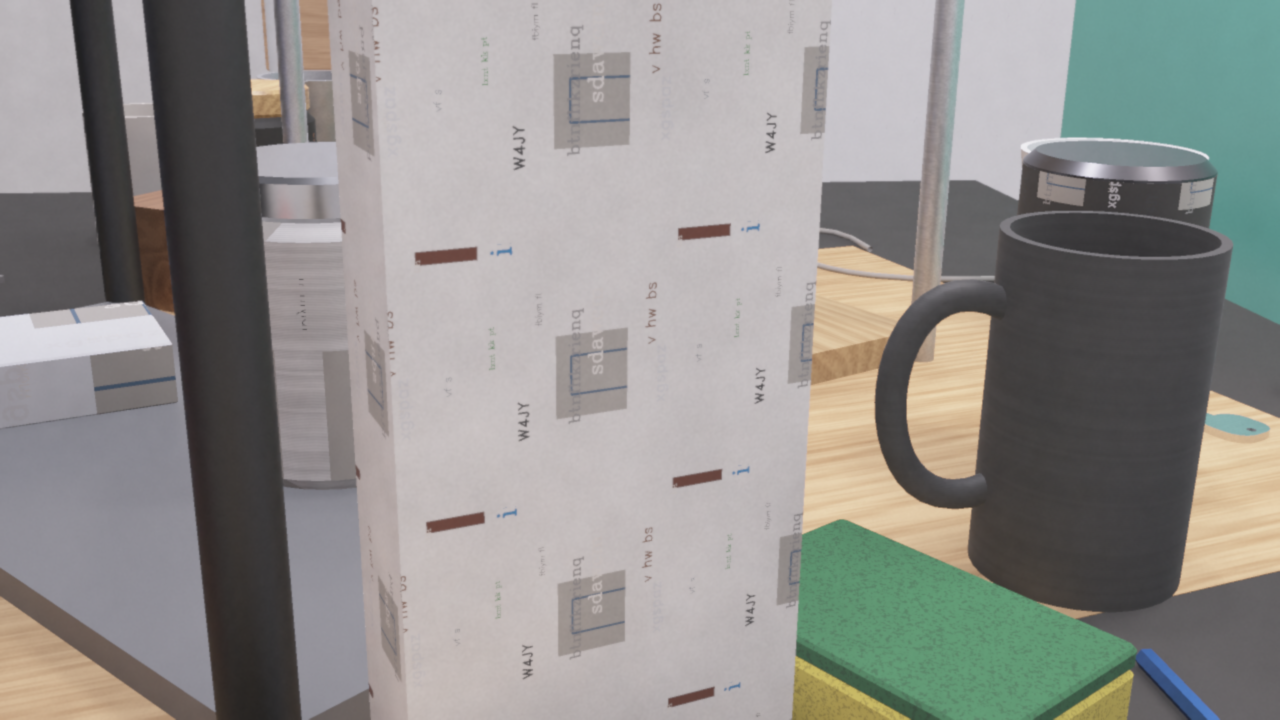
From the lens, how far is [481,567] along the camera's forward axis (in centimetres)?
25.7

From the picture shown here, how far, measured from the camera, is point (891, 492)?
48.1cm

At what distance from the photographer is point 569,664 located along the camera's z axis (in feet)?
0.89

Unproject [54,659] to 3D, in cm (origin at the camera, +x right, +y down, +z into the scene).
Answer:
(-16.4, 8.4, 36.5)

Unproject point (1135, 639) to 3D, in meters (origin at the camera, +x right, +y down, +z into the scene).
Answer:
(0.146, 0.082, 0.383)

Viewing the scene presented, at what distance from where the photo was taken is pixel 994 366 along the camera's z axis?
1.325 feet

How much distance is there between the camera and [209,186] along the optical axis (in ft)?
0.85

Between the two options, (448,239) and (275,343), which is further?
(275,343)

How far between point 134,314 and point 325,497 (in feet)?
0.56

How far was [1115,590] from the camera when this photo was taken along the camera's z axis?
0.40 meters

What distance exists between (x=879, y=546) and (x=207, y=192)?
0.21 m

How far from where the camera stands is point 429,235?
0.23 meters

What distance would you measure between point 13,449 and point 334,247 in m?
0.16

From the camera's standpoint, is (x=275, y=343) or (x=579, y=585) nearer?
(x=579, y=585)

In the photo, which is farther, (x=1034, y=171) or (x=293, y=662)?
(x=1034, y=171)

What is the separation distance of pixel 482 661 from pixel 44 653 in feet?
0.57

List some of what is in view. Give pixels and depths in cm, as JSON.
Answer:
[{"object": "mug", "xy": [1077, 404], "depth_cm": 38.0}]

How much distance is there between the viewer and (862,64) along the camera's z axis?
3.03 m
